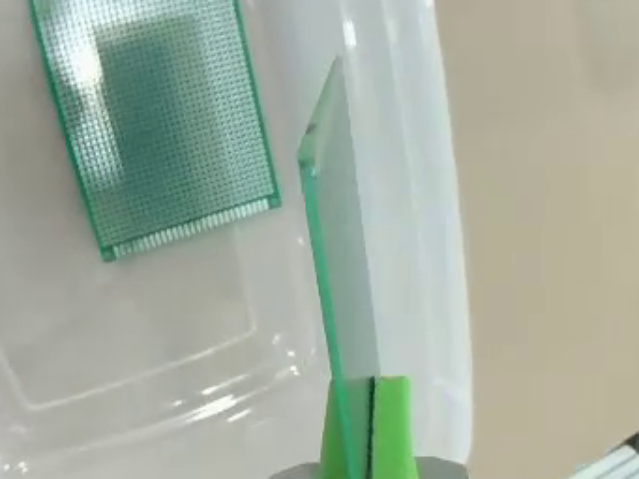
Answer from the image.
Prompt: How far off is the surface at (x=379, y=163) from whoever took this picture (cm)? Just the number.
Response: 23.2

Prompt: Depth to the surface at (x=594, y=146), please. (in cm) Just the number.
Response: 36.3

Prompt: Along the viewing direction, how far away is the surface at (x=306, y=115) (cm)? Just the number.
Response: 29.1

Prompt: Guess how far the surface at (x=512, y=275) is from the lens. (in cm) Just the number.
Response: 36.4

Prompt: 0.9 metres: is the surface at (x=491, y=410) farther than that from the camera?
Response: No.

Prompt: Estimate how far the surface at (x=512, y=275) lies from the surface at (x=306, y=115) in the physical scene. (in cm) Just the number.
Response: 15.3

